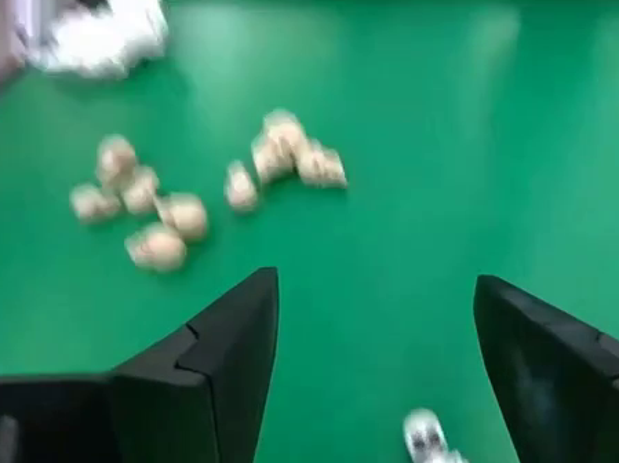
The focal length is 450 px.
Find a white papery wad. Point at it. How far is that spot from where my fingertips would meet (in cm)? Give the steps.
Where the fingertips would meet: at (381, 293), depth ≈ 10.9 cm
White papery wad: at (99, 31), depth ≈ 27.9 cm
Forward = object depth − fingertip depth = 27.9 − 10.9 = 17.0 cm
Right of the fingertips ≈ -16.0 cm
Down from the fingertips ≈ -13.5 cm
Total distance = √(forward² + right² + down²) = √(17.0² + (-16.0)² + (-13.5)²) = 27.0 cm
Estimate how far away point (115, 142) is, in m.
0.230
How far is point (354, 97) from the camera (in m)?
0.251
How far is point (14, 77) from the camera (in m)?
0.302
